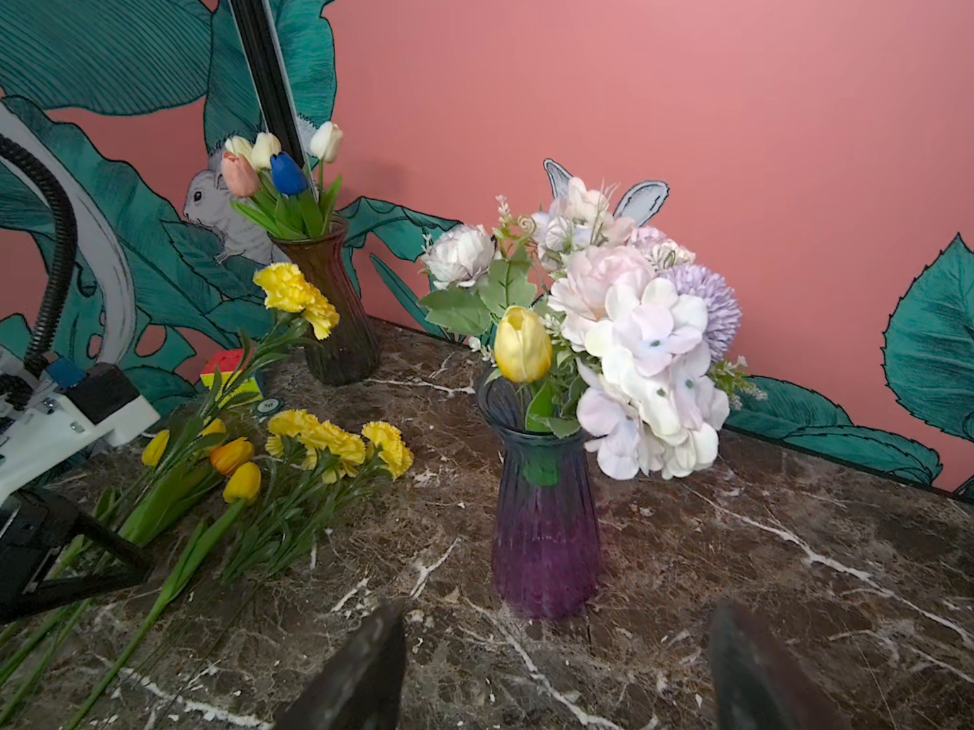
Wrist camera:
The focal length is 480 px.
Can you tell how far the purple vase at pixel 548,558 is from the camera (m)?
0.391 meters

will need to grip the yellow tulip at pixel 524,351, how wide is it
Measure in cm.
3.2 centimeters

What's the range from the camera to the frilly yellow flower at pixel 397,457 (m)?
0.544 meters

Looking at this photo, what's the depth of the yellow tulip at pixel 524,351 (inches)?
10.2 inches

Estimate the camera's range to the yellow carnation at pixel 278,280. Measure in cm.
39.3 centimeters

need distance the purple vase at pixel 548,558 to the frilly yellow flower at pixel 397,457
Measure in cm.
23.6 centimeters

